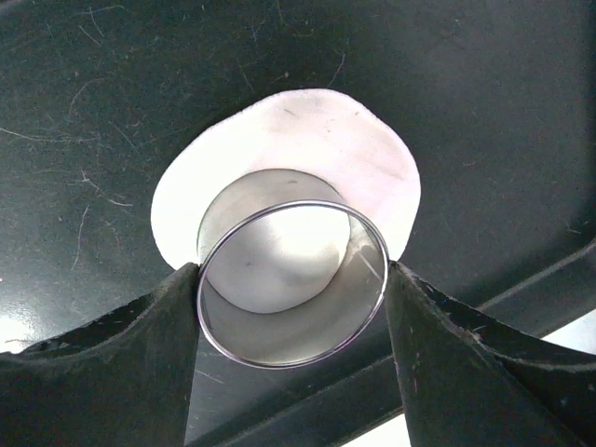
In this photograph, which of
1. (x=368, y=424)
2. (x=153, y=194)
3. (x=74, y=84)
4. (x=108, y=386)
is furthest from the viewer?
(x=368, y=424)

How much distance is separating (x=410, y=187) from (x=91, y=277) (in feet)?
0.43

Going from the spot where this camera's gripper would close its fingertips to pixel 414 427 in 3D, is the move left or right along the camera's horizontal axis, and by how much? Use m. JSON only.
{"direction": "right", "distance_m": 0.033}

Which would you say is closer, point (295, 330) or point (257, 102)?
point (257, 102)

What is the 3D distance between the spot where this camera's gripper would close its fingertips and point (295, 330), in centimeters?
2.8

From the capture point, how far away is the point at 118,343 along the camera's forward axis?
0.08m

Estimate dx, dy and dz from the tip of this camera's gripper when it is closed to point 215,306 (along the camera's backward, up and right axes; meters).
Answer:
(-0.002, -0.014, -0.030)

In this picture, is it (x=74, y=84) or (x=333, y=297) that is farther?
(x=333, y=297)

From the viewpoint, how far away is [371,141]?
0.15 meters

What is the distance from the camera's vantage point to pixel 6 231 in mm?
137

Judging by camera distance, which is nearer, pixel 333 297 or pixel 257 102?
pixel 257 102

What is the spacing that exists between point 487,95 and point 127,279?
0.16 meters

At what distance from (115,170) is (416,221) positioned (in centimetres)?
12.7

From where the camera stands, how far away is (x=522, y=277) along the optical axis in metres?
0.22

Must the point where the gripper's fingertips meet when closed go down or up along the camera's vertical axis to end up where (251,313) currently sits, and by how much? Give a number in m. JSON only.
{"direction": "down", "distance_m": 0.019}

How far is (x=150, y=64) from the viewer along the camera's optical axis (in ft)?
0.41

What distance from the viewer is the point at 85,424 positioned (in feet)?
0.21

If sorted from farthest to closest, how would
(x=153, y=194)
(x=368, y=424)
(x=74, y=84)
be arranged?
(x=368, y=424) → (x=153, y=194) → (x=74, y=84)

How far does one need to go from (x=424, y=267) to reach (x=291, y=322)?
0.248 feet

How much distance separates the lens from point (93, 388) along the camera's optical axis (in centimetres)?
6.4

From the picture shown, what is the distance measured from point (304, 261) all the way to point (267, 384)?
0.08 meters

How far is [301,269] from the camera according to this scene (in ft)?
0.53

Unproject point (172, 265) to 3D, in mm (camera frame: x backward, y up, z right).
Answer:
(-157, -17, -49)

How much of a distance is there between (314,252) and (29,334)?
4.66 inches

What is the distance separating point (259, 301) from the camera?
0.17 metres

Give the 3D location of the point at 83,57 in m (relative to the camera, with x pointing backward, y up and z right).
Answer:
(-0.120, 0.050, -0.065)

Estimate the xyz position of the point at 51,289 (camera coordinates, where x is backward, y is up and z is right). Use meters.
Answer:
(-0.151, -0.025, -0.094)
